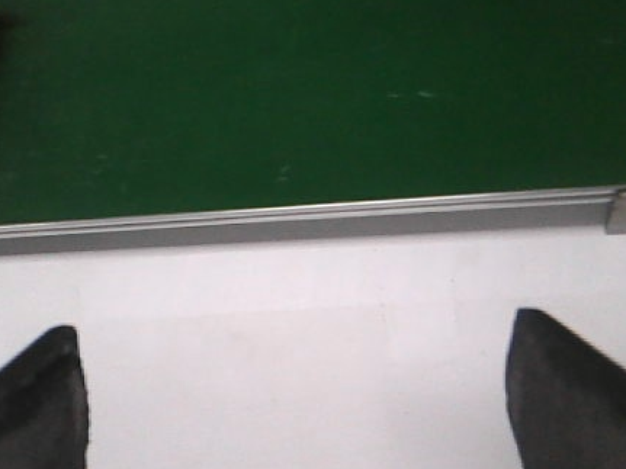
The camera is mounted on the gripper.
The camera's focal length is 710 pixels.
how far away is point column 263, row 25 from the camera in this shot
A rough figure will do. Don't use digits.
Eleven inches.
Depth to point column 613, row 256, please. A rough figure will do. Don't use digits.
Twelve inches.
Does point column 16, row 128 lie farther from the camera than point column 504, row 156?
Yes.
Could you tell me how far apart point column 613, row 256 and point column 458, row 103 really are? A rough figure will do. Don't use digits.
Four inches.
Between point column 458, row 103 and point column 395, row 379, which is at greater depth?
Point column 395, row 379.
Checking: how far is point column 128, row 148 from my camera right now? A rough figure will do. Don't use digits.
Eleven inches.
